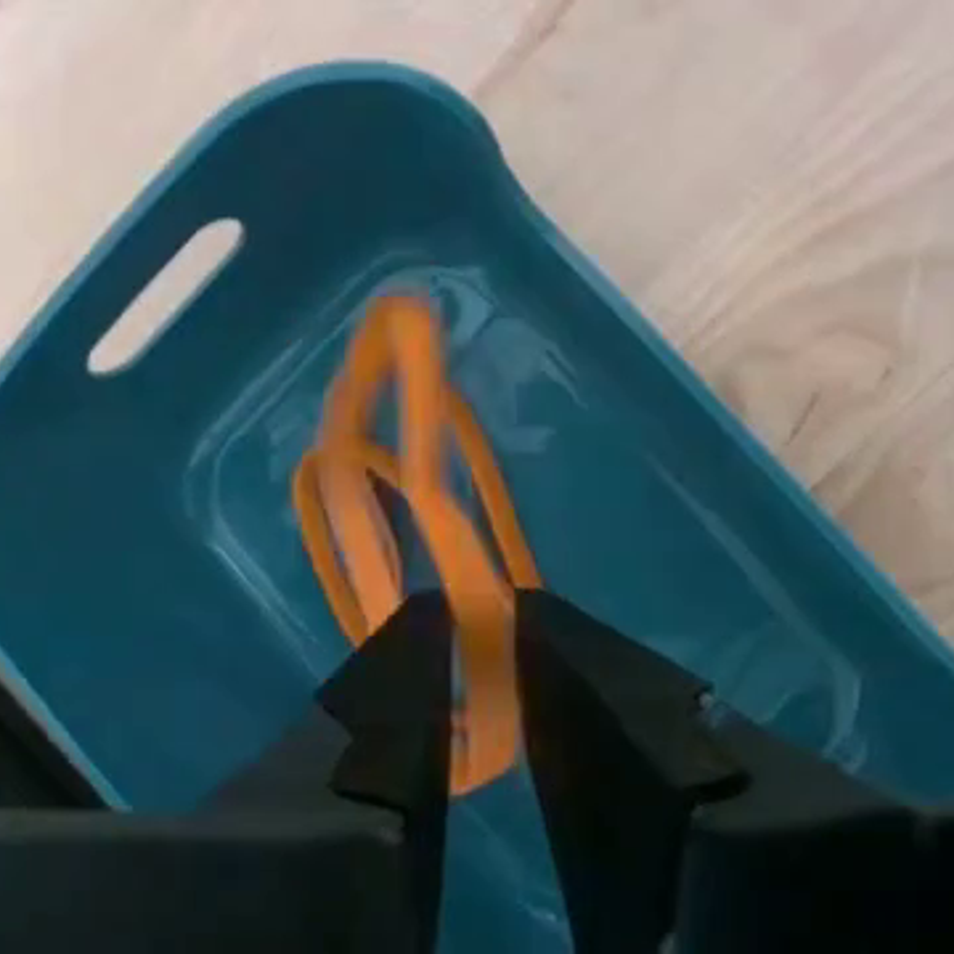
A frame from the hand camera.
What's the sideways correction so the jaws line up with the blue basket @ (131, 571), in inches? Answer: 2.3 to the left
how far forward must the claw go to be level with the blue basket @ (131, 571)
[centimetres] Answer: 4.4
